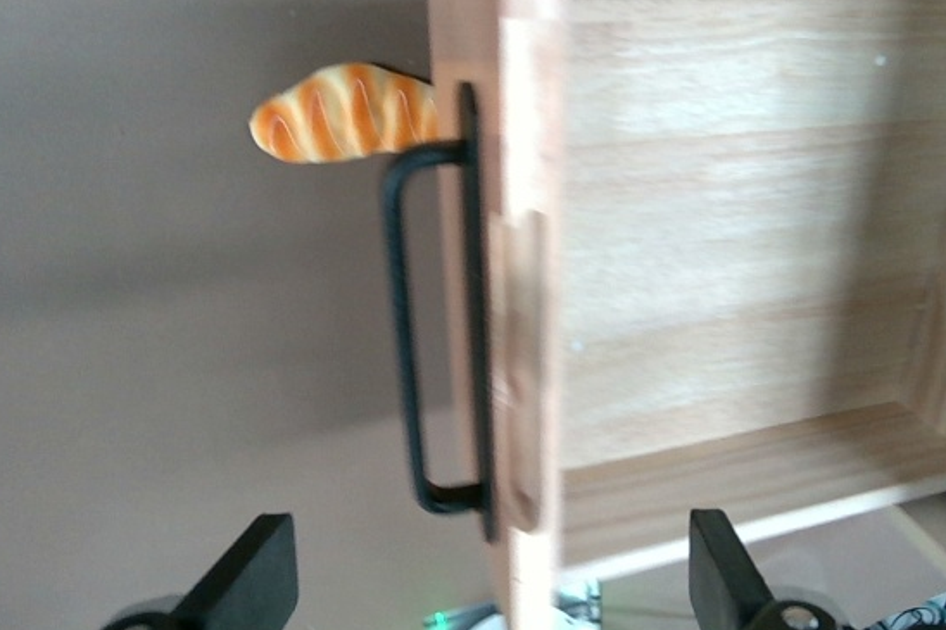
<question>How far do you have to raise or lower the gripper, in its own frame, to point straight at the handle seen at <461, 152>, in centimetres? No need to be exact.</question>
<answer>up: 8</answer>
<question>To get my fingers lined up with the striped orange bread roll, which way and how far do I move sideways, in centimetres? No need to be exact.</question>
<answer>left: 11</answer>
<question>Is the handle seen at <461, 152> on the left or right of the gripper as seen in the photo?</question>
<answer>left</answer>
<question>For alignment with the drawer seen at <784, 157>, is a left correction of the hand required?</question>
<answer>No.</answer>
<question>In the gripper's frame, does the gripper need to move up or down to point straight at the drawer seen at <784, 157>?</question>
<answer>up</answer>
